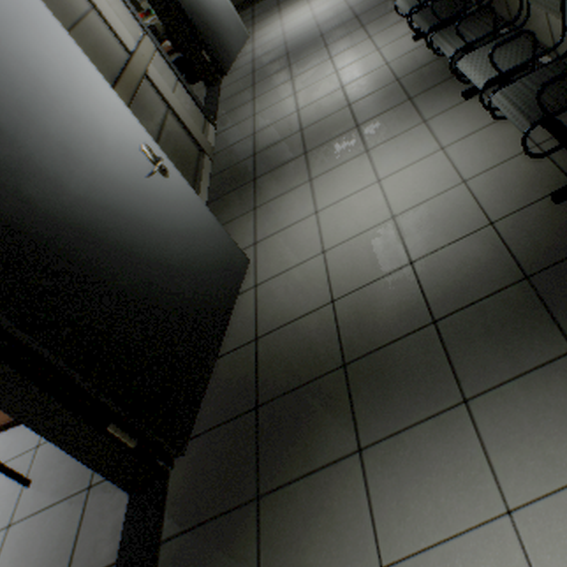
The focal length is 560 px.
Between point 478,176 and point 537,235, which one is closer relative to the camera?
point 537,235

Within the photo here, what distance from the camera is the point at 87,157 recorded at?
9.72ft

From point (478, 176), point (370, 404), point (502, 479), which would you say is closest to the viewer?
point (502, 479)

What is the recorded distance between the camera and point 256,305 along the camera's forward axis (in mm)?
3624

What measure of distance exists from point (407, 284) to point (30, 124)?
193 centimetres

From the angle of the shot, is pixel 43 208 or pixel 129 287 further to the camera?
pixel 129 287

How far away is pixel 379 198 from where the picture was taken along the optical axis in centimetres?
373

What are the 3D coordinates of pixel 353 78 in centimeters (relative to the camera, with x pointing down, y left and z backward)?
(-206, -72, -549)

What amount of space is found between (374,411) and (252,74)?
19.0 ft

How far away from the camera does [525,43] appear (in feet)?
10.5

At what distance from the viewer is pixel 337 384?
2785mm

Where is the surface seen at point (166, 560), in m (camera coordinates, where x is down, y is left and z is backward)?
(1.18, 0.46, -2.65)

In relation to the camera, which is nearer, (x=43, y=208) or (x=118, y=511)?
(x=43, y=208)

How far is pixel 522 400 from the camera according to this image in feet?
7.07

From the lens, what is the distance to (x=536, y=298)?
2.45 meters

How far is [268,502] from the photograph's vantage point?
254cm

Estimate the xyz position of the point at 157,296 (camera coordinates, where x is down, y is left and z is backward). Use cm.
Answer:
(6, 62, -313)

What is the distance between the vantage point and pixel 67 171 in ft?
9.31

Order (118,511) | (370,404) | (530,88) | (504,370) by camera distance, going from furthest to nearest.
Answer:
(118,511), (530,88), (370,404), (504,370)

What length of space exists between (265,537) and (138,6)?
9895mm

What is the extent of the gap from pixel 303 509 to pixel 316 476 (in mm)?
142

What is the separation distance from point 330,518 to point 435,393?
26.0 inches

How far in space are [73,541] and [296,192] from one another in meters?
2.60
